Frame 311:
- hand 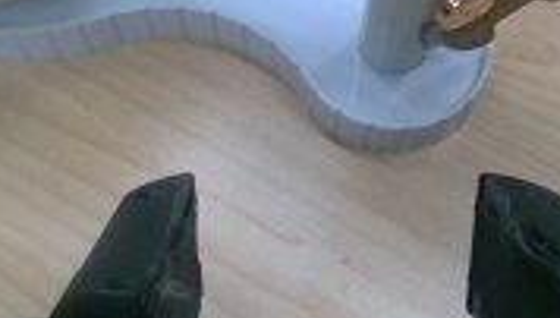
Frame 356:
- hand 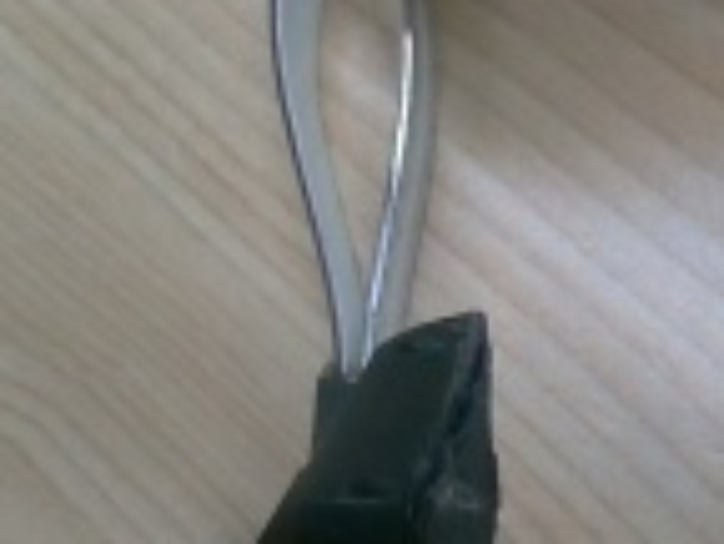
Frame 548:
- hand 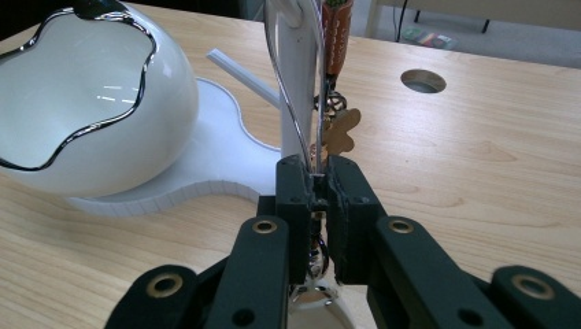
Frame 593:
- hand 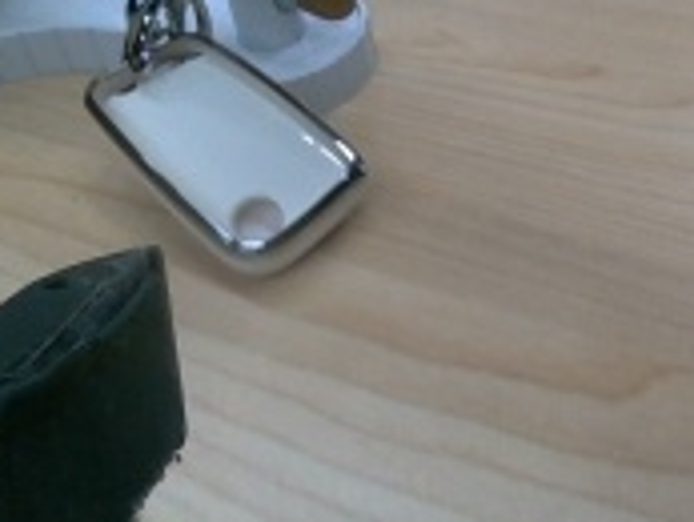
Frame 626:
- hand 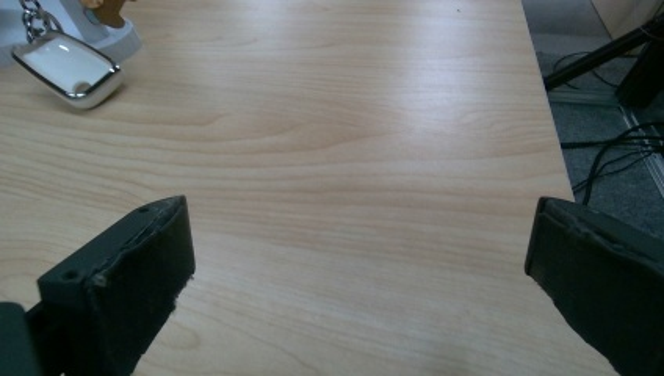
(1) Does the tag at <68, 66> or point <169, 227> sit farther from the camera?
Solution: the tag at <68, 66>
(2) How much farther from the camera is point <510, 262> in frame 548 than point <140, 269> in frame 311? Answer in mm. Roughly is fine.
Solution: 119mm
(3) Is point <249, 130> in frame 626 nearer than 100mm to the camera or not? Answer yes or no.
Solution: no
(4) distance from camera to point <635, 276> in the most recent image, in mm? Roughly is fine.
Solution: roughly 60mm
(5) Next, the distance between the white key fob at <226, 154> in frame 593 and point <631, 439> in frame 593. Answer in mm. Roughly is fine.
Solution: roughly 116mm
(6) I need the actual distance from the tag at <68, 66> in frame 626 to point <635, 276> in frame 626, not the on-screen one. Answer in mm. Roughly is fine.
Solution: roughly 306mm
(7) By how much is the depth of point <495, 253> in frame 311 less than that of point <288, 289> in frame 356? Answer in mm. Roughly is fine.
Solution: 79mm
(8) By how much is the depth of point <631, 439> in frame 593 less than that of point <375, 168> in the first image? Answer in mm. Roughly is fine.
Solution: 28mm
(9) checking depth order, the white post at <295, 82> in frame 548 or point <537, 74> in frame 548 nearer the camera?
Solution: the white post at <295, 82> in frame 548
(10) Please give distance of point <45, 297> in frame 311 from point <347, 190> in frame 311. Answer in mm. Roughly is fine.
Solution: roughly 91mm
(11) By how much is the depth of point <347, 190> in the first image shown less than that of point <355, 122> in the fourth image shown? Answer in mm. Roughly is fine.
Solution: 55mm
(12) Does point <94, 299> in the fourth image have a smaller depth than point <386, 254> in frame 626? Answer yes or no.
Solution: yes
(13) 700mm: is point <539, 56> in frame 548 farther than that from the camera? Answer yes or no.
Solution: yes
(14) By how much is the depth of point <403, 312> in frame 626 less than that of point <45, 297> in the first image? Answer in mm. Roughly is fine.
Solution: 55mm
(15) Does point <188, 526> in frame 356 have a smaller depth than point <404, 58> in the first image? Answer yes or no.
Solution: yes
